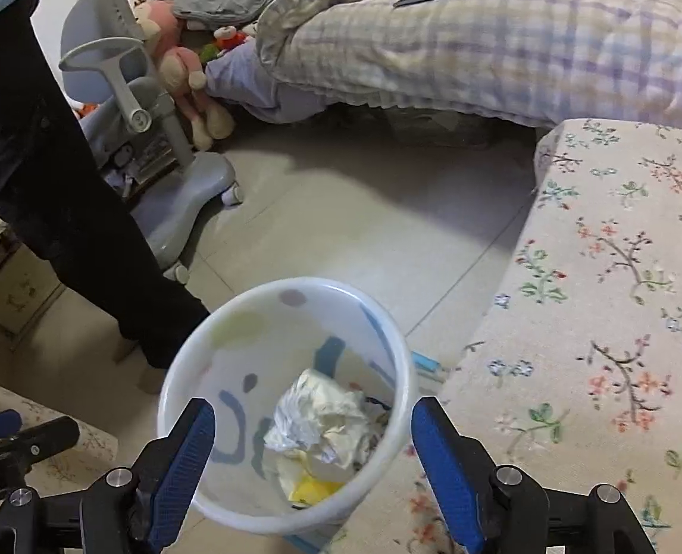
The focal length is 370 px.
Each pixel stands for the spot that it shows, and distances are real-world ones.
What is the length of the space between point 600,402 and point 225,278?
0.809 metres

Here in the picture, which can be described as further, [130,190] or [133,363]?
[130,190]

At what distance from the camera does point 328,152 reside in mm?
1077

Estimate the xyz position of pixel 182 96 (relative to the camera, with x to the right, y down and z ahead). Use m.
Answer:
(-0.603, -0.728, 1.229)

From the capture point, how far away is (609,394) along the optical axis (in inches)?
5.39

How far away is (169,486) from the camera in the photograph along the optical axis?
2.69 inches

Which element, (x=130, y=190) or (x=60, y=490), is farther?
(x=130, y=190)

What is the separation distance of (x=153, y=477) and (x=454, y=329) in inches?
21.14

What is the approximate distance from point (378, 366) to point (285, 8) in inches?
32.89

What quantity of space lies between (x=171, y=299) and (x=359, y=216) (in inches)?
17.36

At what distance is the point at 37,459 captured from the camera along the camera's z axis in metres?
0.117

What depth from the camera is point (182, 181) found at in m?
1.071

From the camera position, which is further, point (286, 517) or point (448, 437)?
point (286, 517)

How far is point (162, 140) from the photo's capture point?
4.461ft

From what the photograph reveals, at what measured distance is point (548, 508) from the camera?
2.52 inches

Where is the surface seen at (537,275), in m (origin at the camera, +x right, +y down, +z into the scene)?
(0.120, -0.003, 0.202)

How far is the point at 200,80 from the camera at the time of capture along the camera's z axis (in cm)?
116.1

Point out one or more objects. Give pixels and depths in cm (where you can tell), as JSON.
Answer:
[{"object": "bed", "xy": [550, 41], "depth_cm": 34.1}, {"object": "paper ball", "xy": [318, 416]}, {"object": "flowered cloth", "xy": [640, 309]}, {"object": "white bin", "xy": [288, 309], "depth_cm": 29.6}, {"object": "person", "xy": [15, 130]}]
